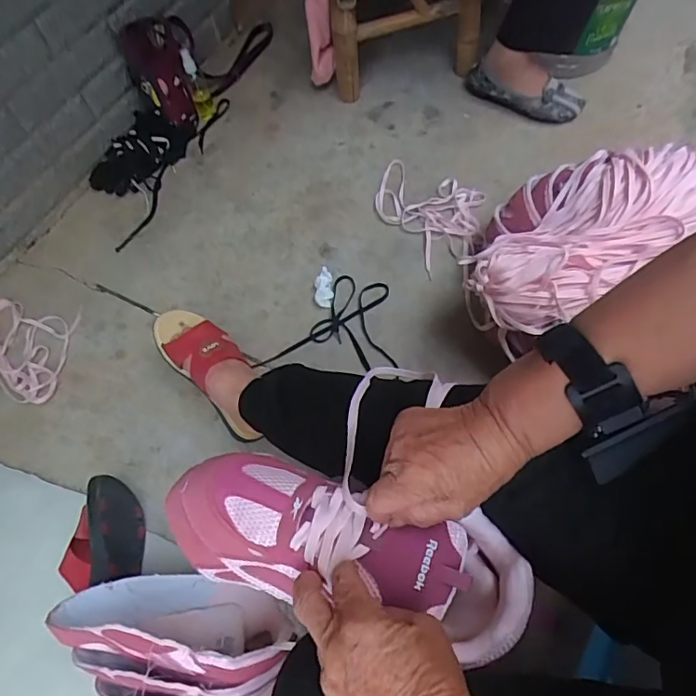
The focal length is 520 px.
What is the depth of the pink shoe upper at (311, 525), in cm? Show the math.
Opposite edges: (172, 486), (531, 613)
Real span ≈ 28.6 cm
Span in the image = √((531 - 172)² + (613 - 486)²) = 381 px
Depth = focal length × real span / span in the image = 520 × 28.6 / 381 = 39.0 cm
